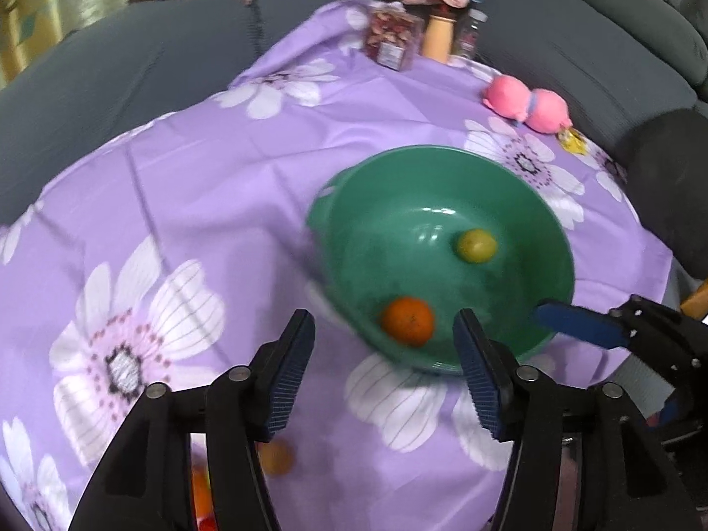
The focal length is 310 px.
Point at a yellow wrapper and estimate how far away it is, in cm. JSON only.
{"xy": [574, 140], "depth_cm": 53.5}
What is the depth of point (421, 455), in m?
0.171
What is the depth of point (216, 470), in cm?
4.0
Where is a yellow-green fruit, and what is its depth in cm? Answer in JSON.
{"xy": [476, 246], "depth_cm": 27.6}
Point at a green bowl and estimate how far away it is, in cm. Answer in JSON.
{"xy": [389, 214], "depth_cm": 29.7}
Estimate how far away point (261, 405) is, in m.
0.065
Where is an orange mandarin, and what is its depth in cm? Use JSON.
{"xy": [407, 320], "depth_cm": 21.9}
